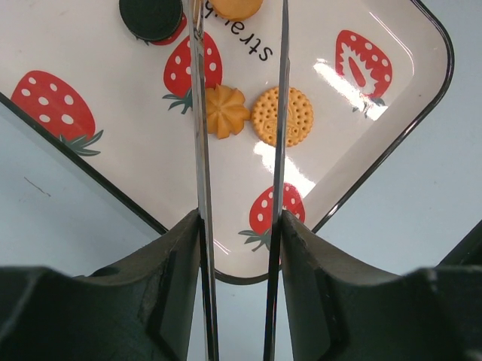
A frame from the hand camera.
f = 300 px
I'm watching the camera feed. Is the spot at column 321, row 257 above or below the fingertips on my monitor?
below
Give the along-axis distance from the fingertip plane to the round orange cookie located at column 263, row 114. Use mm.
105 mm
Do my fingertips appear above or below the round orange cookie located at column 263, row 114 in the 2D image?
below
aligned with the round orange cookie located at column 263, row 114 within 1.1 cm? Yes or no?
no
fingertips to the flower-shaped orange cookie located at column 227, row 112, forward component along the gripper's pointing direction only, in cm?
10.5 cm
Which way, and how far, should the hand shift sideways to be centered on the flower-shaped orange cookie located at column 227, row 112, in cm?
1.0 cm left
